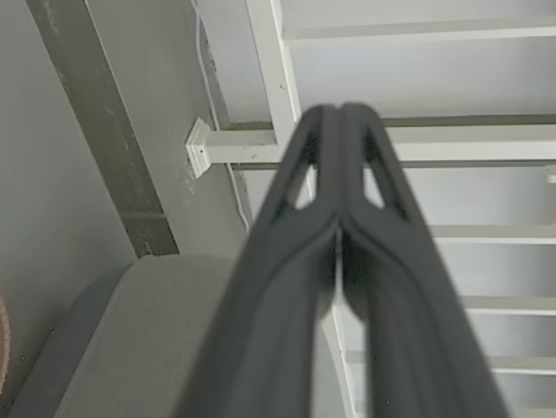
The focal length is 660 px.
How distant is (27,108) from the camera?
751 millimetres

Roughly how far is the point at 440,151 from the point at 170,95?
41.0 cm

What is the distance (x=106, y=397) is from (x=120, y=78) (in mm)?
371

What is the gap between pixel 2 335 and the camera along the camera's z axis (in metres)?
0.523

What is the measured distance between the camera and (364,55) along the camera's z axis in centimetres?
110.7

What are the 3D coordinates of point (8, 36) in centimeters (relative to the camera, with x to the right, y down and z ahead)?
(-29.6, -18.8, 70.8)

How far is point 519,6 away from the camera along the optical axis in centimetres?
101.8

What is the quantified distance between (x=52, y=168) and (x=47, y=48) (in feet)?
0.475

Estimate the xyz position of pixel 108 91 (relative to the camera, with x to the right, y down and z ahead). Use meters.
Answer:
(-0.211, -0.146, 0.812)

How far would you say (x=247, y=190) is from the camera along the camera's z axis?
51.74 inches

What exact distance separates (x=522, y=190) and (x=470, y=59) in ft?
0.928

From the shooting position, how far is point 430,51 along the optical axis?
1080 millimetres

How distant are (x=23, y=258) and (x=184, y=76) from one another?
1.266ft

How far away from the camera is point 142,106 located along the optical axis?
0.868 metres

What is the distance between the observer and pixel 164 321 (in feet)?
2.352

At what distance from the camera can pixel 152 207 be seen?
3.122 ft

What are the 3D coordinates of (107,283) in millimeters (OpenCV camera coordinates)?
(-195, 82, 785)
